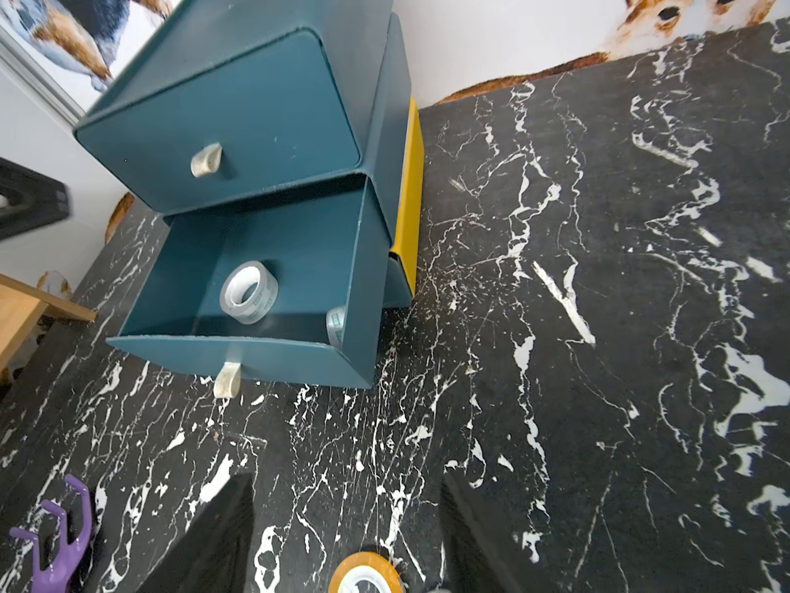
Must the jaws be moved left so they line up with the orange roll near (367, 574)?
No
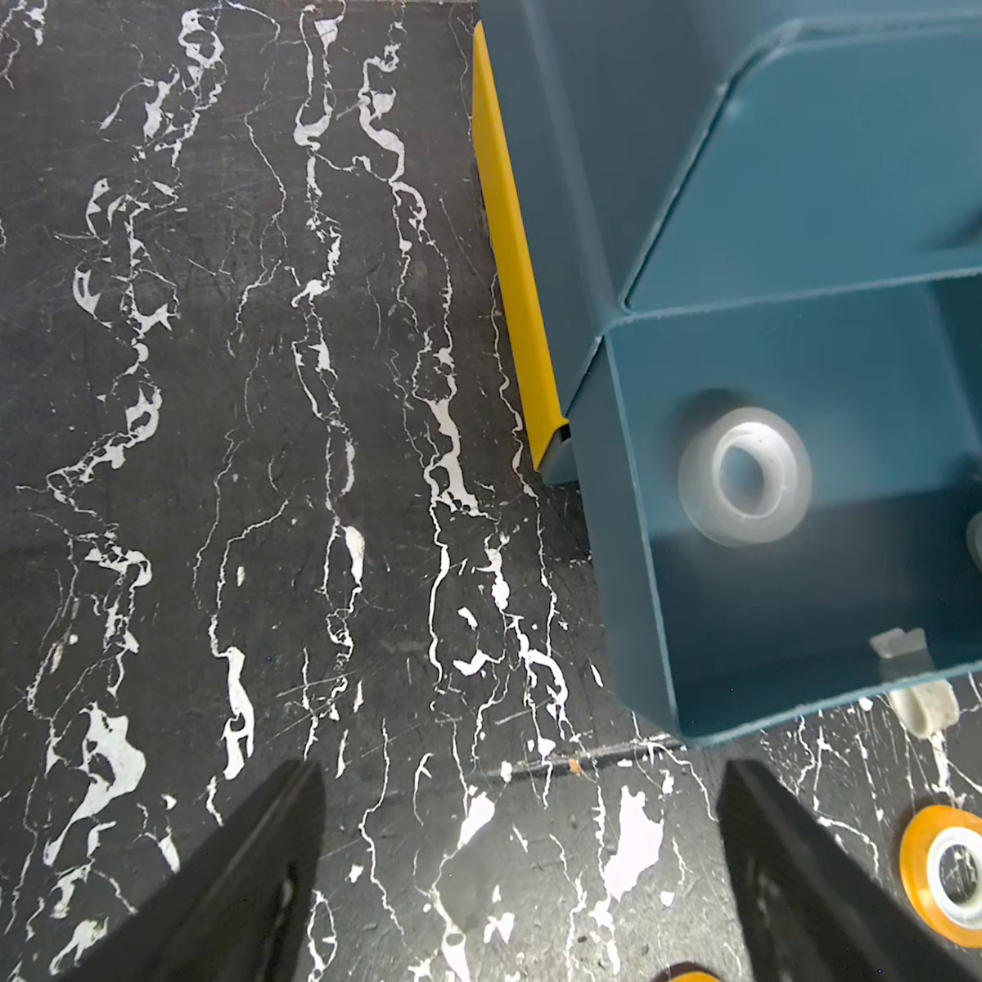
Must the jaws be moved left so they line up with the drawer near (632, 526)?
No
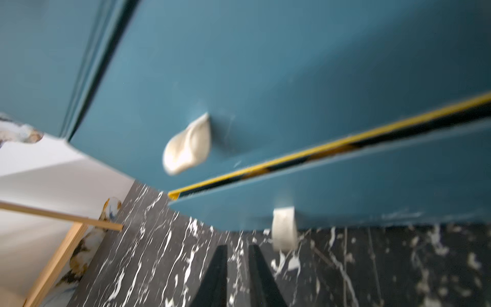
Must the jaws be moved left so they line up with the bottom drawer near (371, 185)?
No
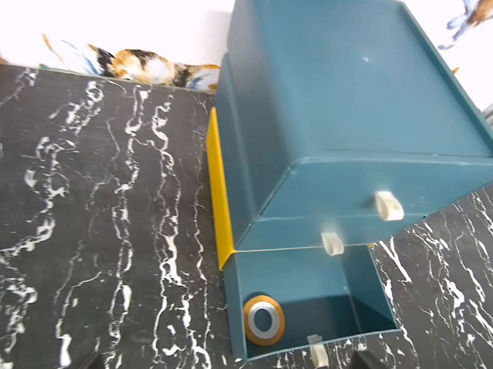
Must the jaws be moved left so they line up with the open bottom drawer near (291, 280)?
No
